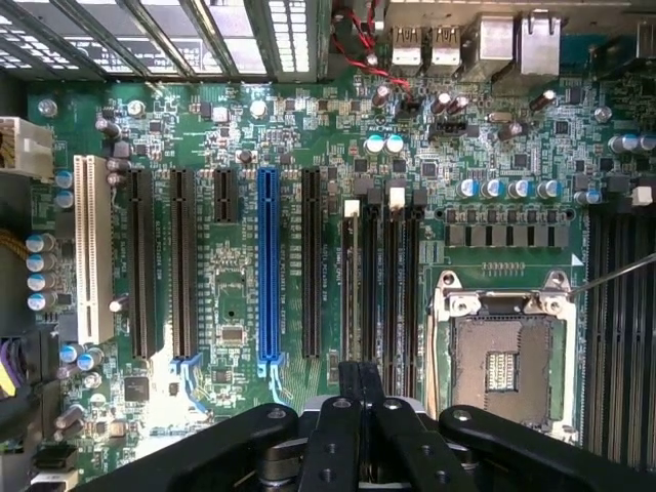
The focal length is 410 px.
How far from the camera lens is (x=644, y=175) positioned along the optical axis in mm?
201

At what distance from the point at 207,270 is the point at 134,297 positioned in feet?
0.117

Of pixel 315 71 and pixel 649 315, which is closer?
pixel 315 71

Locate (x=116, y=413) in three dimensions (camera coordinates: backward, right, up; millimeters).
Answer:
(-199, -105, -81)

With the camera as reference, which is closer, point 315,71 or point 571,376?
point 315,71

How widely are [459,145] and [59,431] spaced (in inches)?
9.27

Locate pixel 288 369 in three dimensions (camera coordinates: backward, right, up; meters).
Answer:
(-0.201, -0.019, -0.059)

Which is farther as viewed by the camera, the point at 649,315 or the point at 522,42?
the point at 649,315

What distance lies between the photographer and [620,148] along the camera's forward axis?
0.643 ft

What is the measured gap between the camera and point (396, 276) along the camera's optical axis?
0.650 ft

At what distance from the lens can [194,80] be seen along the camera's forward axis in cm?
19.2

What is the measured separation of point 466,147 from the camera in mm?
198

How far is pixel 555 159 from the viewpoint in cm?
20.0

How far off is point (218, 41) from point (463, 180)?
0.124m

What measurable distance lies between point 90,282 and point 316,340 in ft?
0.352

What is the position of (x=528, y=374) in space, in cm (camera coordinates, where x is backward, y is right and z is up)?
(-20.3, 10.2, -6.3)

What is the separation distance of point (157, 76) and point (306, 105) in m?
0.071

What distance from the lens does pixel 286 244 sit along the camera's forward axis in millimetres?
198

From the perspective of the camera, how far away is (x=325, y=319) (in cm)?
20.0

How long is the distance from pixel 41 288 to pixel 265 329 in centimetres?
10.7

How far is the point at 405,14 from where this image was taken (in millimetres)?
168
